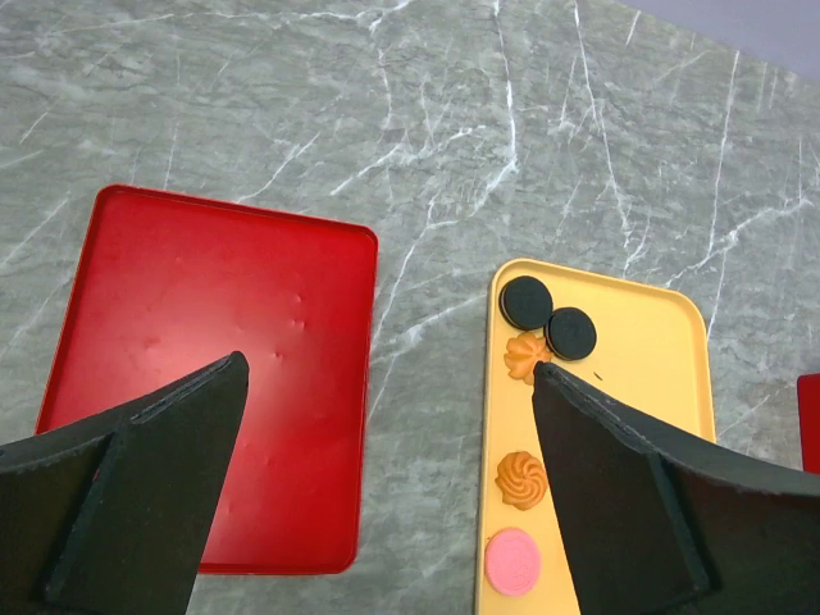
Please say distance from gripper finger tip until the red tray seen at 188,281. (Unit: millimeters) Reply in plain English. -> The red tray seen at 188,281 sits 255 mm from the gripper's fingertips.
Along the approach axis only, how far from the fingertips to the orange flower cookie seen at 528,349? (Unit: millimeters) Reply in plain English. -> The gripper's remaining advance to be level with the orange flower cookie seen at 528,349 is 156 mm.
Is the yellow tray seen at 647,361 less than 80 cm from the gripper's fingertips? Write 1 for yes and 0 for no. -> 1
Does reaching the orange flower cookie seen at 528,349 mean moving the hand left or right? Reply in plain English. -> With respect to the fingers, the orange flower cookie seen at 528,349 is located on the right.
